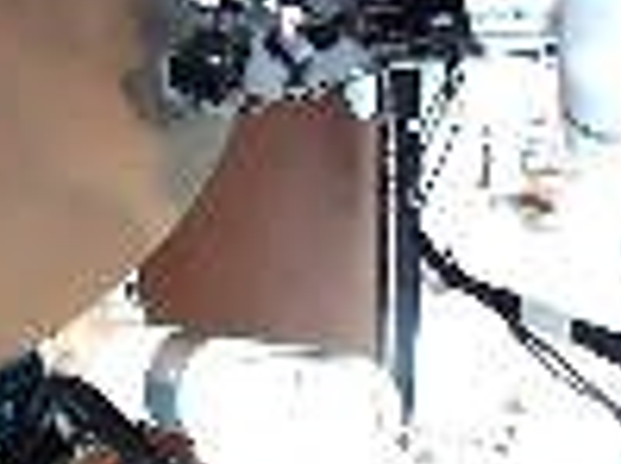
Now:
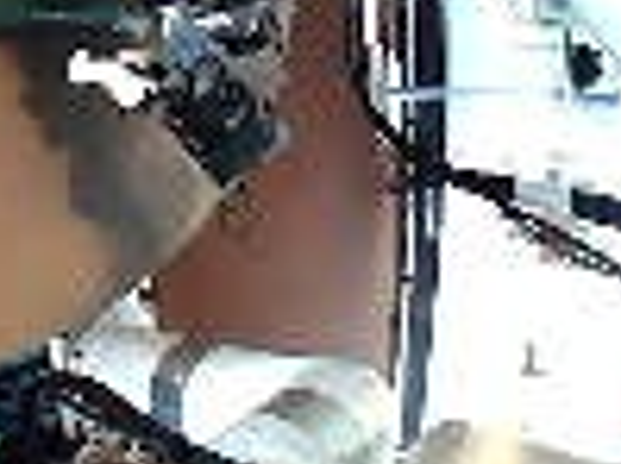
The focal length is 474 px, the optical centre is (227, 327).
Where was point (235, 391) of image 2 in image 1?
[231, 398]
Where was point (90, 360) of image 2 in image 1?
[81, 361]
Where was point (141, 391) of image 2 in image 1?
[135, 393]
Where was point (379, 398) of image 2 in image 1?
[372, 392]
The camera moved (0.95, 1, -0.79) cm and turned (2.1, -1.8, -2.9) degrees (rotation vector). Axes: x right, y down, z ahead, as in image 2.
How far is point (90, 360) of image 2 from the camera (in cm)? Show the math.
In image 1: (81, 361)
Lens distortion: small
Without the rotation = (81, 361) rotated by (-2.1, 1.8, 2.9) degrees = (95, 371)
Shift in y = 371 - 360 = 11 px
Pixels from centre = 371 - 327 = 44 px
Depth = (focal length * move down - pixels from centre * move ahead) / shift = (474 * 1 - 44 * (-0.79)) / 11 = (474 - (-34.76)) / 11 = 508.76 / 11 = 46.3 cm
